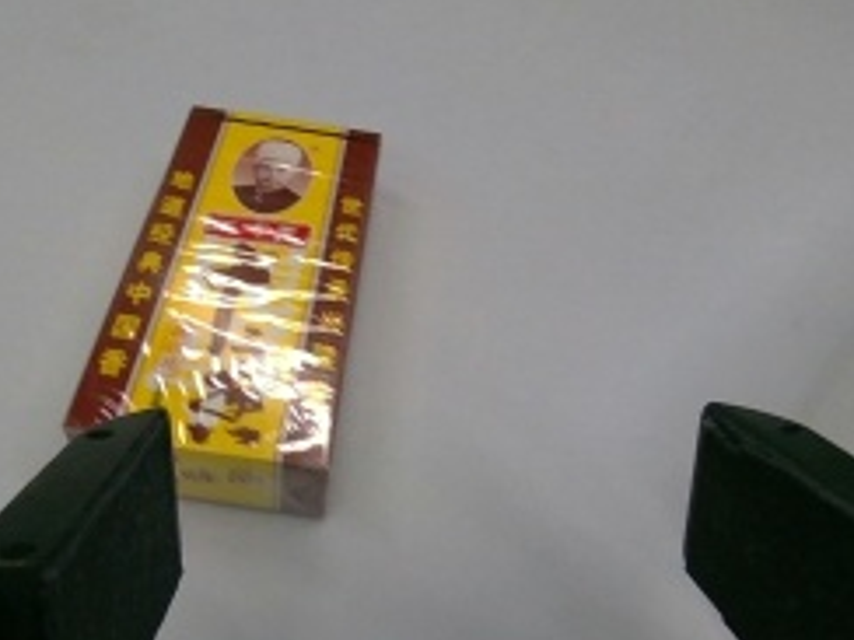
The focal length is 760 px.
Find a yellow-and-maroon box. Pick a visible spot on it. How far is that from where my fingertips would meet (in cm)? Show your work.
Where the fingertips would meet: pixel (430, 442), depth ≈ 11.2 cm
Yellow-and-maroon box: pixel (225, 337), depth ≈ 18.2 cm
Ahead = object depth - fingertip depth = 18.2 - 11.2 = 7.0 cm
Right of the fingertips ≈ -4.3 cm
Down from the fingertips ≈ -2.1 cm
Total distance = √(ahead² + right² + down²) = √(7.0² + (-4.3)² + (-2.1)²) = 8.5 cm
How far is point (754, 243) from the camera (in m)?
0.262
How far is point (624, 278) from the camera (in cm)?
24.5
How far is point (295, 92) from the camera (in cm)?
28.0
